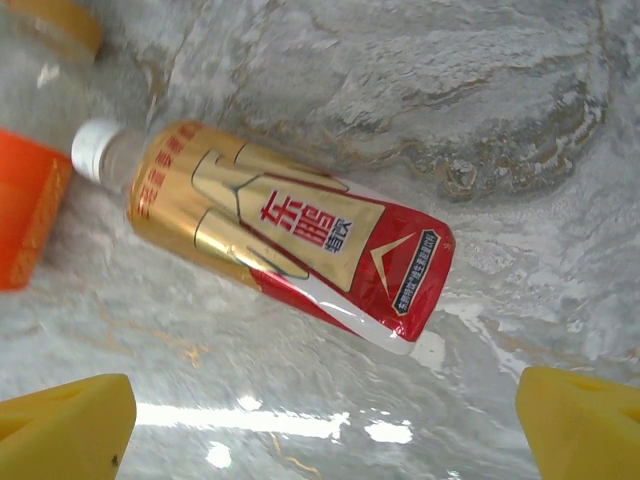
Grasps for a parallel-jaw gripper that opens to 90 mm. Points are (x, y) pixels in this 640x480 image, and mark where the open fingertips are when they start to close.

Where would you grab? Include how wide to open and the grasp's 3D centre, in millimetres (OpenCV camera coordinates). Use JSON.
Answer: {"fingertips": [[261, 309], [326, 151]], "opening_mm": 83, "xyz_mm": [-14, -4, 190]}

